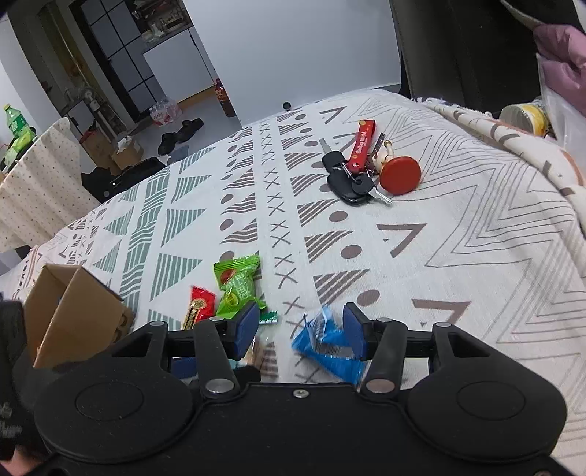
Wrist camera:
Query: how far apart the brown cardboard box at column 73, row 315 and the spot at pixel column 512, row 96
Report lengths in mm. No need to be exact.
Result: 656 millimetres
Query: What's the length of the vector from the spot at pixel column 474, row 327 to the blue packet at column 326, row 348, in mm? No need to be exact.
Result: 110 millimetres
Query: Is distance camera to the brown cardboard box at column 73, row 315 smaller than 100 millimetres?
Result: No
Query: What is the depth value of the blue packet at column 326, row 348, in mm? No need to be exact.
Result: 175 millimetres
